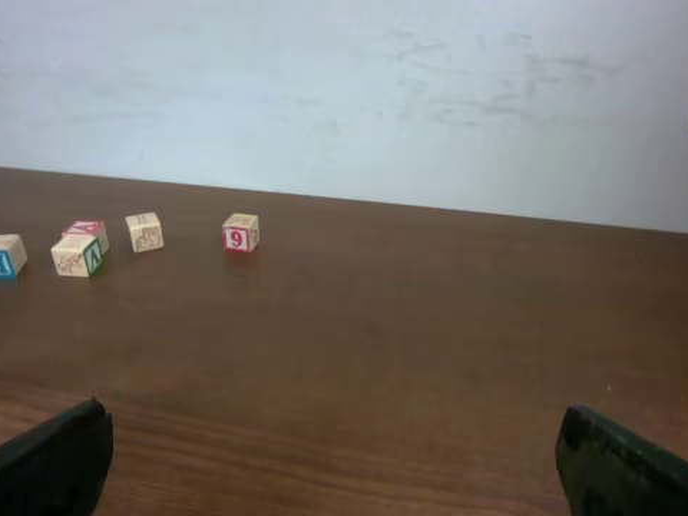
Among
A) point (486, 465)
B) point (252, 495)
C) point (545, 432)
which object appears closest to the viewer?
point (252, 495)

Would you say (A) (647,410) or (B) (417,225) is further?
(B) (417,225)

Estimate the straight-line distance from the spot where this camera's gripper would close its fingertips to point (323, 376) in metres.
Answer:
0.26

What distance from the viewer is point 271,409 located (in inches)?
12.51

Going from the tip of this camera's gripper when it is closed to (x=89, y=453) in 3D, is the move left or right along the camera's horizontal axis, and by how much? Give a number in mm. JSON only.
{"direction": "left", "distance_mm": 45}

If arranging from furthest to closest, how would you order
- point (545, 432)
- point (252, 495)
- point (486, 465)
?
point (545, 432)
point (486, 465)
point (252, 495)

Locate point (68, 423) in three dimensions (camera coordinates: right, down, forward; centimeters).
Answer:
(-4.8, 2.9, 7.9)

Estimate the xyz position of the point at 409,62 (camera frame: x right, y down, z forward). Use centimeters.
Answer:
(7.5, -22.5, 53.5)

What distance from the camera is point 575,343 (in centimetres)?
39.6

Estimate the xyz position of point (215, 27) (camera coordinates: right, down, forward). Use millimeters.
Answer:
(-151, -271, 540)

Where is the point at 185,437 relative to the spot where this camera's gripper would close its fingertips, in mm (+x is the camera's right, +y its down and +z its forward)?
(-98, 80, 198)

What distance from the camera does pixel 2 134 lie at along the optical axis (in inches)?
25.27

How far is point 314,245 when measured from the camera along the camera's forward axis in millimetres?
518

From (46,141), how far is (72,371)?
0.45 metres

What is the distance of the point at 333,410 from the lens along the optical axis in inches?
12.59

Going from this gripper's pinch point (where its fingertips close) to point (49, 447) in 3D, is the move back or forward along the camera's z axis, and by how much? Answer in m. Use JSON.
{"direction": "back", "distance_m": 0.021}

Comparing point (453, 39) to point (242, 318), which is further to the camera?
point (453, 39)

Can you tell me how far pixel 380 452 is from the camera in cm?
29.4

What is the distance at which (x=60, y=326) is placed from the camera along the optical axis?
0.38 m

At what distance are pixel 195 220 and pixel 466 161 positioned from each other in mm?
342

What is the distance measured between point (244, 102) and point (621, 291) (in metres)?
0.48

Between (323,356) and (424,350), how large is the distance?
83 millimetres

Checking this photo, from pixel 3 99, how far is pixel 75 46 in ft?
0.47

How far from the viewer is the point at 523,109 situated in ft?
1.79

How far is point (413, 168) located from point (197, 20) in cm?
31.5

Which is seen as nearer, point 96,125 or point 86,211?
point 86,211

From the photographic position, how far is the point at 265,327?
39.2 centimetres
